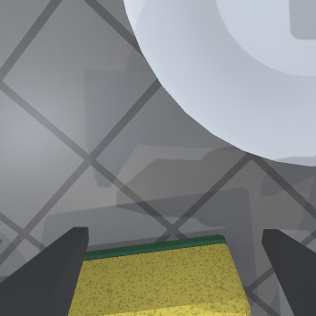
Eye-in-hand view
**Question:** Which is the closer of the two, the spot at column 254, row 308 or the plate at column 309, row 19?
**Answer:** Going with the plate at column 309, row 19.

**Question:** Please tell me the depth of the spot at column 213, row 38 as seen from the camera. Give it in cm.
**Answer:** Somewhere near 9.6 cm.

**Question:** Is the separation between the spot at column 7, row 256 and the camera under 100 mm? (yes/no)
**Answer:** No

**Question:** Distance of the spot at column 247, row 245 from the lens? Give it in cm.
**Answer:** Maybe 13.0 cm.

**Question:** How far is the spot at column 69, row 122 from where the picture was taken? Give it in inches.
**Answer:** About 4.5 in from the camera.

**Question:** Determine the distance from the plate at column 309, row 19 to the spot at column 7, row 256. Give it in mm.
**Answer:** They're about 169 mm apart.

